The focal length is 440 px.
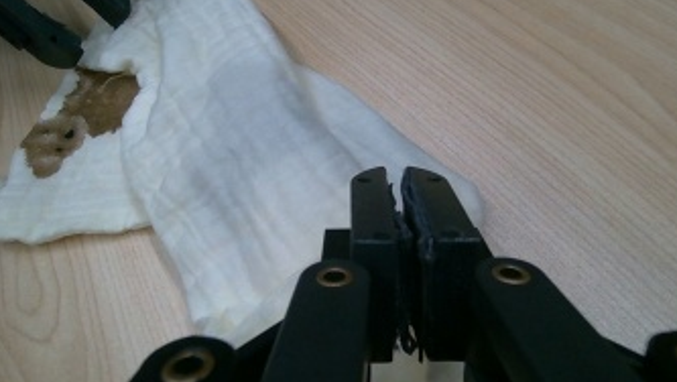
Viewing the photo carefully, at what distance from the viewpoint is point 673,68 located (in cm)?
17.3

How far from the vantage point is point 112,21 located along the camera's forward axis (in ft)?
0.748

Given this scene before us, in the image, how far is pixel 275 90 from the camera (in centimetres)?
19.5

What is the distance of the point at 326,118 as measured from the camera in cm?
19.1

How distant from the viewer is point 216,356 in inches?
2.37

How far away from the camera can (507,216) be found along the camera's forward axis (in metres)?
0.154

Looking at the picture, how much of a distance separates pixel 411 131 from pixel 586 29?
3.77 inches

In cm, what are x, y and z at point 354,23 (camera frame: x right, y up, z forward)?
(0.8, 8.4, 21.8)

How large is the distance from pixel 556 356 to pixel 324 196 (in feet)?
0.392

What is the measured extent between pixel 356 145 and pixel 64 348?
12.7cm

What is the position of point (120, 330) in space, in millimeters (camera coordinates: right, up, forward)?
(-75, -48, 157)

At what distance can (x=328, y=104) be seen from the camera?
19.2 cm

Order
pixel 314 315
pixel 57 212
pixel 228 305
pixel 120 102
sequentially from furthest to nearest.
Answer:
pixel 120 102, pixel 57 212, pixel 228 305, pixel 314 315

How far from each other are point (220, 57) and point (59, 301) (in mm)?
119

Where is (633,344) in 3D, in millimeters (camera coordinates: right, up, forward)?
(87, -45, 127)

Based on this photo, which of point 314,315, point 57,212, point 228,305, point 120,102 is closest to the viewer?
point 314,315

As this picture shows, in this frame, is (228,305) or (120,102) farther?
(120,102)

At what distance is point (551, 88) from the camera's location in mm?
178

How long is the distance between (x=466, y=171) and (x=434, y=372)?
0.076 meters

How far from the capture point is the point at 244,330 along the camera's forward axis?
136 mm

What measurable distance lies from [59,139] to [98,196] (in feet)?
0.143

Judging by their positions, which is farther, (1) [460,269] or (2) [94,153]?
(2) [94,153]
